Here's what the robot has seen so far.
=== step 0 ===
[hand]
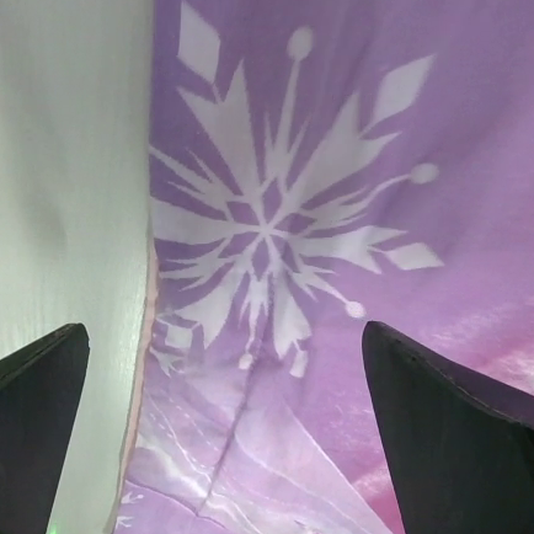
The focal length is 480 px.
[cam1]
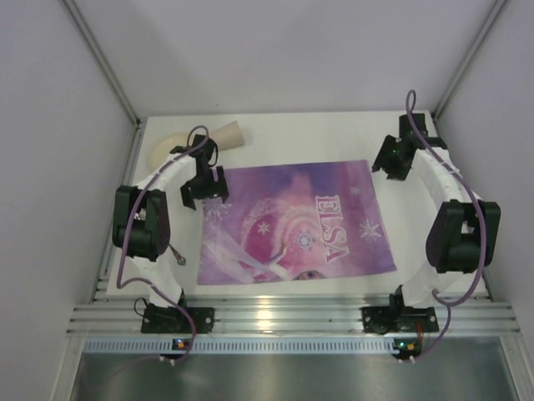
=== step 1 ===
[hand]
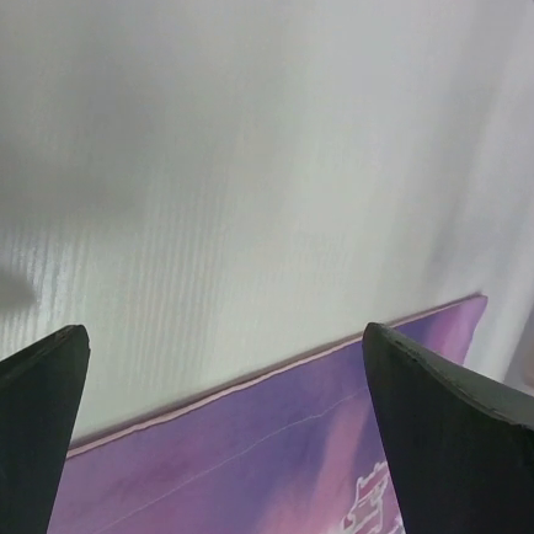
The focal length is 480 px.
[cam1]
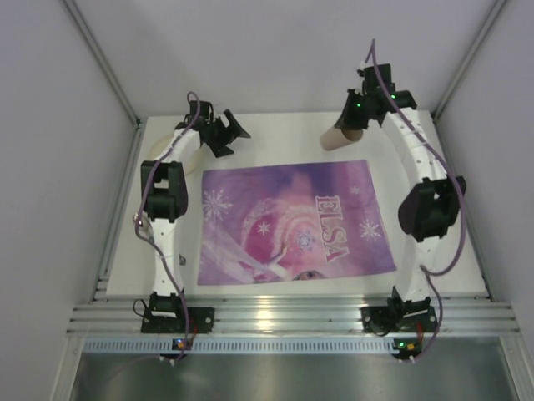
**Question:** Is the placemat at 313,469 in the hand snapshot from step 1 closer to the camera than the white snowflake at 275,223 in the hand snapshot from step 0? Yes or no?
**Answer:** no

